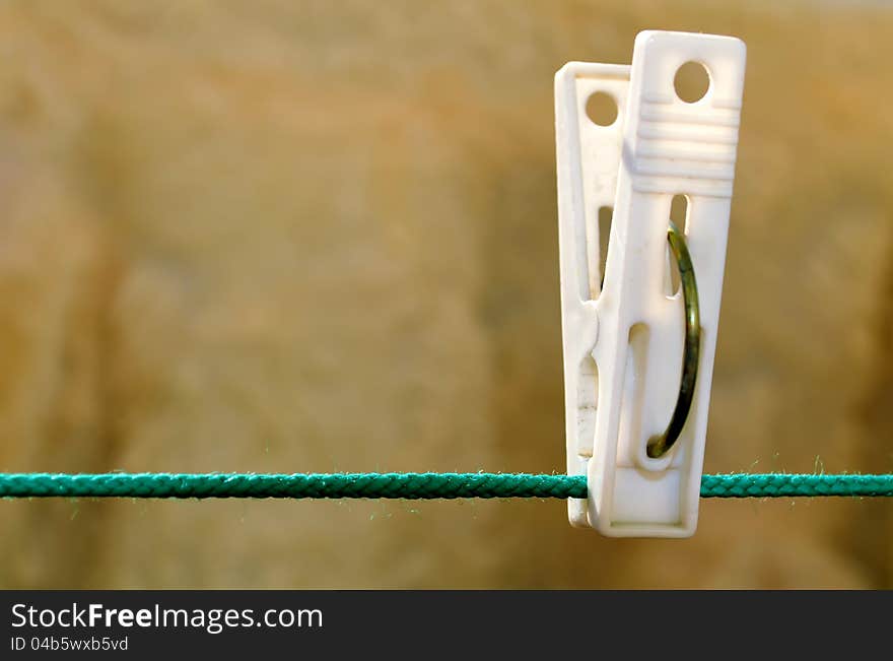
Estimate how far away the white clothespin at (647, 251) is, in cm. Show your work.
Edge pixels: (650, 31), (650, 537)
Actual size ≈ 7.5 cm
Apparent size = 537 - 31 = 506 px
Focal length ≈ 2740 px
Depth = focal length · actual size / apparent size = 2740 · 7.5 / 506 = 40.6 cm
